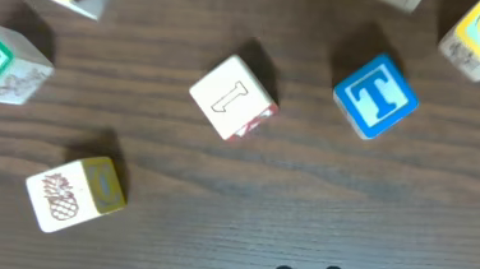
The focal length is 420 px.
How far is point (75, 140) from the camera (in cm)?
23.5
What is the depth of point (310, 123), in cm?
22.9
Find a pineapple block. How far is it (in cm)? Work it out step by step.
Pixel: (75, 193)
Opposite edges: (66, 165), (84, 221)
Span in the image = √((84 − 66)² + (221 − 165)²) = 59 px
Physical span ≈ 2.9 cm
Distance = focal length × physical span ÷ span in the image = 420 × 2.9 ÷ 59 = 20.6 cm
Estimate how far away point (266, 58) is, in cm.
23.0
